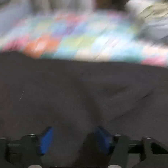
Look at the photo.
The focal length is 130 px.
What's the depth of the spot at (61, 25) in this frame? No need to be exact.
Around 64 centimetres.
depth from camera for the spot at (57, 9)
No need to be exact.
Around 148 centimetres.
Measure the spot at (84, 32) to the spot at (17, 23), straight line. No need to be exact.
Around 65 centimetres.
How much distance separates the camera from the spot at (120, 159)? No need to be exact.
Around 6 centimetres.
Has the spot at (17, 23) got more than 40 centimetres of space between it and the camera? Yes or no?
Yes.
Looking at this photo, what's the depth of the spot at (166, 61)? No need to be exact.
Around 33 centimetres.
